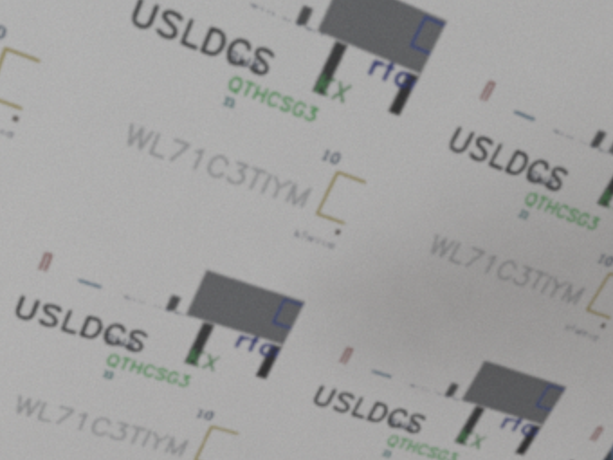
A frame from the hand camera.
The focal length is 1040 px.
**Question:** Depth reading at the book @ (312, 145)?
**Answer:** The camera sees the book @ (312, 145) at a depth of 7.2 in.

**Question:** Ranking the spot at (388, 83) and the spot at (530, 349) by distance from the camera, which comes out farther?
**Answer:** Of the spot at (388, 83) and the spot at (530, 349), the one farther from the camera is the spot at (530, 349).

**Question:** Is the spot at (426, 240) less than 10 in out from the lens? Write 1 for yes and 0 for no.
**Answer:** 1

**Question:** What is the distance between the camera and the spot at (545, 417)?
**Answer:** Measured from the camera, the spot at (545, 417) is 8.6 in away.

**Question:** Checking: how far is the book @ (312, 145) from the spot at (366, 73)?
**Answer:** Measured in 3D, the distance from the book @ (312, 145) to the spot at (366, 73) is 0.6 in.

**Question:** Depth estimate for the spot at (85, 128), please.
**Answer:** The distance from the camera to the spot at (85, 128) comes out to 7.0 in.

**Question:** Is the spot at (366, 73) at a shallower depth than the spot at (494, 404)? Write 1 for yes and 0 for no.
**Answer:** 1

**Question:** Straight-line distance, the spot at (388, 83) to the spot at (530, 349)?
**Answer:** A straight line from the spot at (388, 83) to the spot at (530, 349) would be 2.6 in long.

